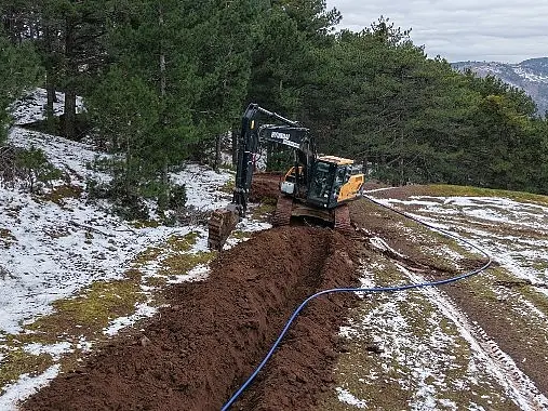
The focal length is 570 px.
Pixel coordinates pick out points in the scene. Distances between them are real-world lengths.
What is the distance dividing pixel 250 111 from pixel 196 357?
6.33 m

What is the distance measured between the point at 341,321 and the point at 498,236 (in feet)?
34.6

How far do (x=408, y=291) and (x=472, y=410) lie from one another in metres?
4.56

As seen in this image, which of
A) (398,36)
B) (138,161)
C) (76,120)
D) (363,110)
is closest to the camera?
(138,161)

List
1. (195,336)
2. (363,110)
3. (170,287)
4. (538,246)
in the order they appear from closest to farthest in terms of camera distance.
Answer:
(195,336), (170,287), (538,246), (363,110)

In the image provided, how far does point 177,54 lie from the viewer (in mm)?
14833

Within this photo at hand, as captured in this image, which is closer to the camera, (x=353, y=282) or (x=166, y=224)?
(x=353, y=282)

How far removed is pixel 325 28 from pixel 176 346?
29577mm

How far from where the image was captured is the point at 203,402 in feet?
24.5

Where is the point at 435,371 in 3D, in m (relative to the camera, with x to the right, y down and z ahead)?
(2.54, 2.62, 9.03)

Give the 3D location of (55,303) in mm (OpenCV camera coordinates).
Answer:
(-3742, 1677, 9804)

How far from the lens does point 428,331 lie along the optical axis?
34.3 feet

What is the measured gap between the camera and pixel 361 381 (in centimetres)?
852

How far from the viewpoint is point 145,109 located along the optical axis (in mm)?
13459

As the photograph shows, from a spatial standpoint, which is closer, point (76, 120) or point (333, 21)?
point (76, 120)

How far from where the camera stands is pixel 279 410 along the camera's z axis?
7105mm

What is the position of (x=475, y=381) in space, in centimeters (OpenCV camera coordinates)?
(311, 272, 884)

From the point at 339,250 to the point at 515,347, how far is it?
508 cm

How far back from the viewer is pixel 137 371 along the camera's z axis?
7.72 meters

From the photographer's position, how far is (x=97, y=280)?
36.1 ft

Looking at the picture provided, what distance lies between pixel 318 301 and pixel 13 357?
539 cm

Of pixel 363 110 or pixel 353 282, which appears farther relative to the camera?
pixel 363 110

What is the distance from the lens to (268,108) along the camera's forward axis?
27.4 metres
